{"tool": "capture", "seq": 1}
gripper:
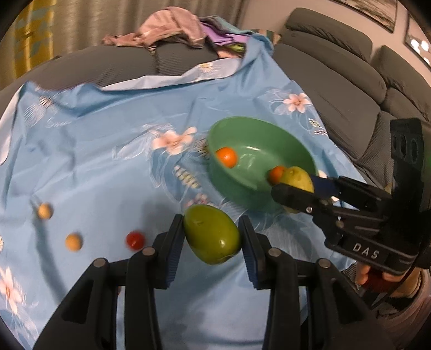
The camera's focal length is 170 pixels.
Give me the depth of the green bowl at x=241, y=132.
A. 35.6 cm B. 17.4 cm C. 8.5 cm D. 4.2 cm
A

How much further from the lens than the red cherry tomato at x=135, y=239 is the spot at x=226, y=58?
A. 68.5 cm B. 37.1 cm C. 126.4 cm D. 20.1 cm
B

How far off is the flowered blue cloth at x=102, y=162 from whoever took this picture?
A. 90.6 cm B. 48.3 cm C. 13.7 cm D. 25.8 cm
D

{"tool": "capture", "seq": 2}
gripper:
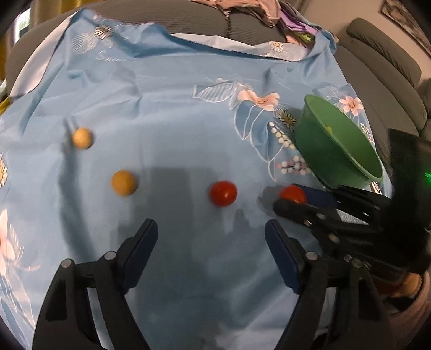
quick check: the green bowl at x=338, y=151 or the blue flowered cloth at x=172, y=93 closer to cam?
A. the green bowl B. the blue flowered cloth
A

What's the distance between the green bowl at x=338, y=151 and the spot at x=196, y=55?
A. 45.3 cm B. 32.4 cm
A

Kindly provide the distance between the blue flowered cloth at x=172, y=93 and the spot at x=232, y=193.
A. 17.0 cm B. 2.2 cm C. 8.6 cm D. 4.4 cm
A

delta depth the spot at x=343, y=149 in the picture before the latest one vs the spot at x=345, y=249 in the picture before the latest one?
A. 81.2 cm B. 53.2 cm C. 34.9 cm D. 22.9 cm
B

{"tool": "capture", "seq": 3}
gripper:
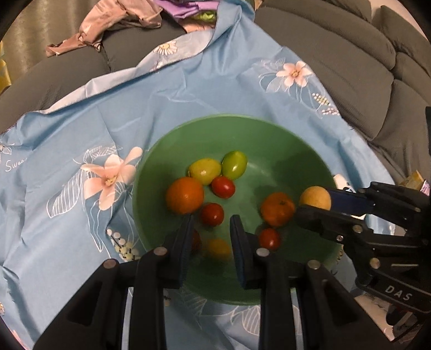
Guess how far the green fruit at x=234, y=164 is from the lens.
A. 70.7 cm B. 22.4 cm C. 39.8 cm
B

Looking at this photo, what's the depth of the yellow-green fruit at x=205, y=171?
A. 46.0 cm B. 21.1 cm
B

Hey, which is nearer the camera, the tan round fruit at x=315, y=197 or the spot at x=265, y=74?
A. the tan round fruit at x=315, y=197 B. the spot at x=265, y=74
A

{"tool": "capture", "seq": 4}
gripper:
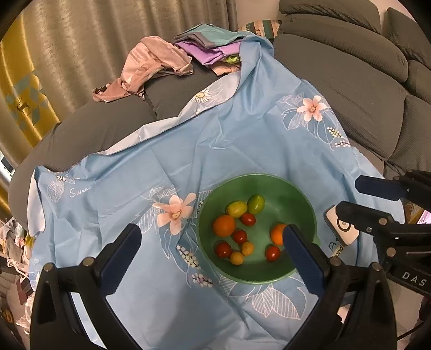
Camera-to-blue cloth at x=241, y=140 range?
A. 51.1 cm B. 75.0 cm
A

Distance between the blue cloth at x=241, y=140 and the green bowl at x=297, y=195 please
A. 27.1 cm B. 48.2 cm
A

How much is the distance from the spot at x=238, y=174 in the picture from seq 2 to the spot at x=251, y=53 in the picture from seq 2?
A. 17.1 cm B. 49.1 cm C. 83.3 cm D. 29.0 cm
B

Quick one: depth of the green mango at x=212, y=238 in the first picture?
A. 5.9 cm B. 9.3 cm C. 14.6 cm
B

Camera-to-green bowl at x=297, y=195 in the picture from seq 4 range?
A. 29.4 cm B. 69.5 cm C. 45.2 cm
A

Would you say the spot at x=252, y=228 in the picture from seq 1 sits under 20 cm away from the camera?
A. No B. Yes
B

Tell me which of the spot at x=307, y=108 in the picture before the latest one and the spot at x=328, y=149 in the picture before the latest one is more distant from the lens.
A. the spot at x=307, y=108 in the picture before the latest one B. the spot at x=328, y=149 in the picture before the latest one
A

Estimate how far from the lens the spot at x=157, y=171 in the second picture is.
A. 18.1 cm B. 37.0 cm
A

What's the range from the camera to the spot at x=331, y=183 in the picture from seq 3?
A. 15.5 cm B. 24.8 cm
A

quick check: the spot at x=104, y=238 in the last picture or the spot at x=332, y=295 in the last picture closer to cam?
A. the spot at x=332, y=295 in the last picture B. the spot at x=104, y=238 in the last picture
A

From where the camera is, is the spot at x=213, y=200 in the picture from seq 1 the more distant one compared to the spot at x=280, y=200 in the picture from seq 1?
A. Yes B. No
A

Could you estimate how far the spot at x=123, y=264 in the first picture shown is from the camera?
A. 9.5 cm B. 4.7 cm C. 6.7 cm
C

